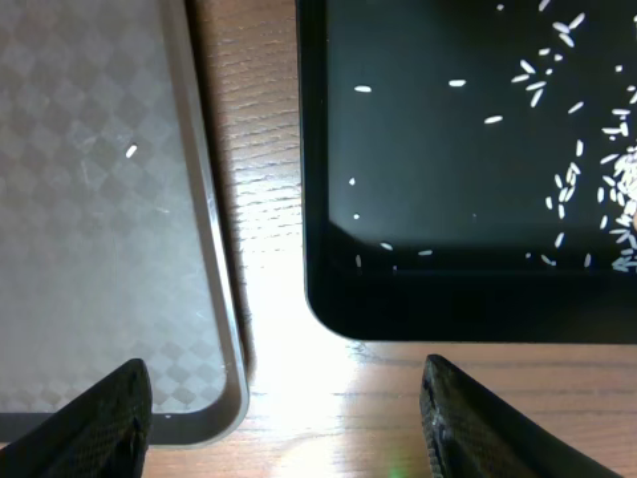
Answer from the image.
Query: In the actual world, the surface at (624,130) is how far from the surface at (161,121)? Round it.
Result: 19cm
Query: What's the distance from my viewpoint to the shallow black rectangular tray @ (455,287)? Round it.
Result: 21cm
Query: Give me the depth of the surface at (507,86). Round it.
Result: 18cm
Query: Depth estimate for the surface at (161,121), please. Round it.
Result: 18cm
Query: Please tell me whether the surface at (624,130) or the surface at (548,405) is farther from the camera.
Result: the surface at (548,405)
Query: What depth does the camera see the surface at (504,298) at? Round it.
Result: 20cm
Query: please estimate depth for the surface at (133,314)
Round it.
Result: 23cm
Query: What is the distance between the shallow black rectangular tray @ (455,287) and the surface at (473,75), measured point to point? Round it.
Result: 9cm
